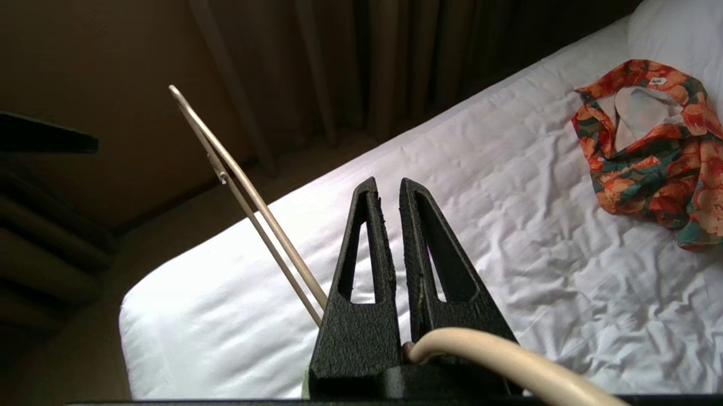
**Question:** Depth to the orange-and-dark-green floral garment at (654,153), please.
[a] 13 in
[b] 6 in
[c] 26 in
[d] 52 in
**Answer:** [c] 26 in

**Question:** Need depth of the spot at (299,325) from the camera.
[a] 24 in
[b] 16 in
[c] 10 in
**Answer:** [a] 24 in

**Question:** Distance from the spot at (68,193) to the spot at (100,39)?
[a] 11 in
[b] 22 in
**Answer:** [b] 22 in

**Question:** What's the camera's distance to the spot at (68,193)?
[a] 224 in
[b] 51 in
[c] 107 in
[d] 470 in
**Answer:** [b] 51 in

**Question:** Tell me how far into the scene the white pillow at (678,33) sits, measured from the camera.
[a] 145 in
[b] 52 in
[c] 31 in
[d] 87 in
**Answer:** [c] 31 in

